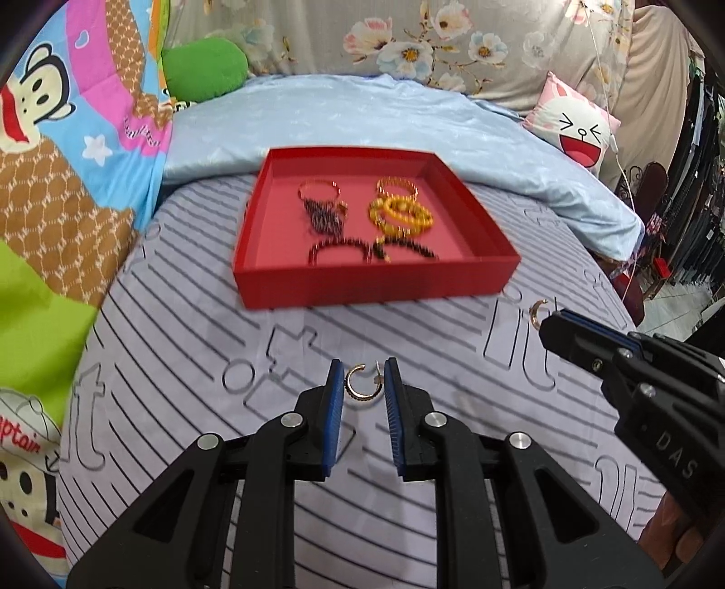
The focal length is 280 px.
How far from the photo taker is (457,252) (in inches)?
11.37

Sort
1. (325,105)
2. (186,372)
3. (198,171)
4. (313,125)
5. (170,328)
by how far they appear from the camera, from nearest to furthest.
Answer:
(186,372)
(170,328)
(198,171)
(313,125)
(325,105)

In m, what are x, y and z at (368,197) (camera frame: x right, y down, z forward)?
(0.007, -0.124, 0.342)

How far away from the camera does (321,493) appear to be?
0.137 m

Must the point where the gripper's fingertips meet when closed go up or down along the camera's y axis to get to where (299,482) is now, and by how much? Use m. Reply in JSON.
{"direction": "down", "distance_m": 0.081}

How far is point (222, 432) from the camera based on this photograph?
0.496 ft

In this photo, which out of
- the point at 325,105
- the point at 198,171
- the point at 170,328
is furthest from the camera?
the point at 325,105

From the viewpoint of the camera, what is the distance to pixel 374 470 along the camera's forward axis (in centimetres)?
15.0

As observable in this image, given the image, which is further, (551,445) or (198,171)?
(198,171)

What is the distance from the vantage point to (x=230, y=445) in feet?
0.230

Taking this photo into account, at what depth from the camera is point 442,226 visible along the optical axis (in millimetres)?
318

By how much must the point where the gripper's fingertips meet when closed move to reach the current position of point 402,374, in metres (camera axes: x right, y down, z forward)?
(0.029, 0.023, 0.065)

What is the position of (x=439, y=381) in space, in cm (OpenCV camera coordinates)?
(5.7, 6.4, 19.4)

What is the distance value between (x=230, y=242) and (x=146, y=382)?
16.5 cm

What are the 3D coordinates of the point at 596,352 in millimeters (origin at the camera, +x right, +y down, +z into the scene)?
(95, 24, 82)

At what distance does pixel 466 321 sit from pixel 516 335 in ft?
0.170

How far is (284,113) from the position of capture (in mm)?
477

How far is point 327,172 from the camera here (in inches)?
14.32

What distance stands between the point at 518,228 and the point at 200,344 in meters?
0.404

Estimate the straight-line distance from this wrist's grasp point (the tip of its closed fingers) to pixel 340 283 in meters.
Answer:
0.087

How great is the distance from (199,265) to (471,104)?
1041 mm

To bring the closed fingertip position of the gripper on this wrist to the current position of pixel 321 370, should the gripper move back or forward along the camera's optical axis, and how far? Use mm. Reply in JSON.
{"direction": "forward", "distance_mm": 60}

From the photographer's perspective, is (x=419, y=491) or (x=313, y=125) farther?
(x=313, y=125)

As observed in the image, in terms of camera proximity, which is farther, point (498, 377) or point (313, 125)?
point (313, 125)

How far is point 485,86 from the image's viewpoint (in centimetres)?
84.4

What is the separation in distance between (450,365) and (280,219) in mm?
232

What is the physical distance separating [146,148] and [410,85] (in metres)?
0.897
